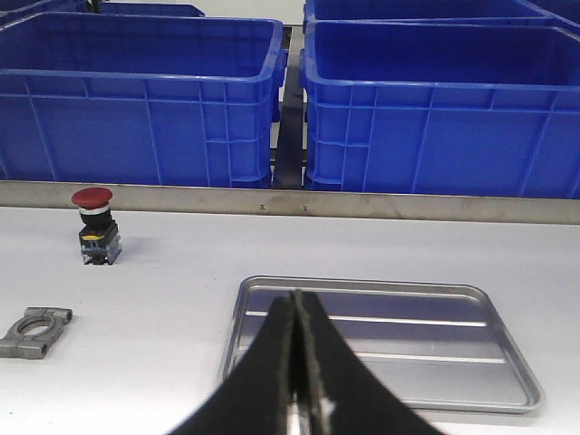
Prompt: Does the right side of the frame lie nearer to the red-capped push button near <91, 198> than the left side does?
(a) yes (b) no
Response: b

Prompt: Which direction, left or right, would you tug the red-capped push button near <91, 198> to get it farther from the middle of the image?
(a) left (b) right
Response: a

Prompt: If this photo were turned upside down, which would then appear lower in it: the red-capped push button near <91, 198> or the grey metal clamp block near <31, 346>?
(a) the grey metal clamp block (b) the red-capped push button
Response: b

